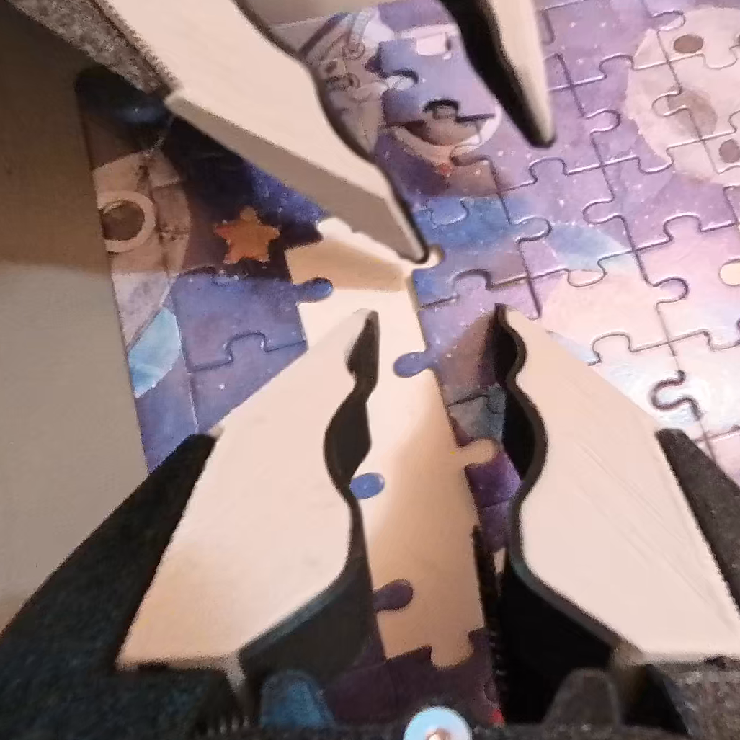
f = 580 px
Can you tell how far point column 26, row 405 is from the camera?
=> 15.9 centimetres
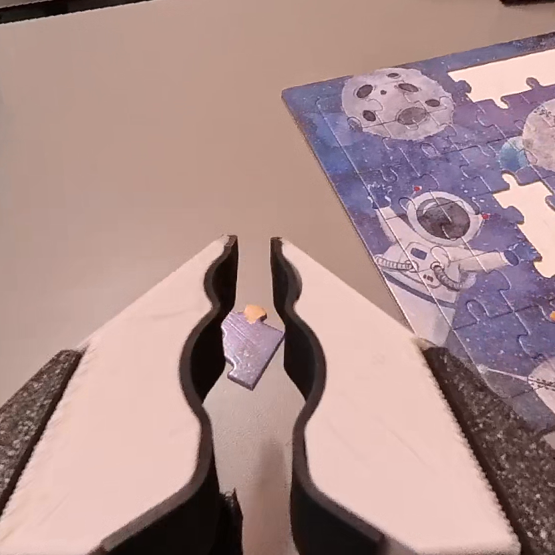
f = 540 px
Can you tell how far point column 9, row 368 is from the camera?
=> 20.4 centimetres
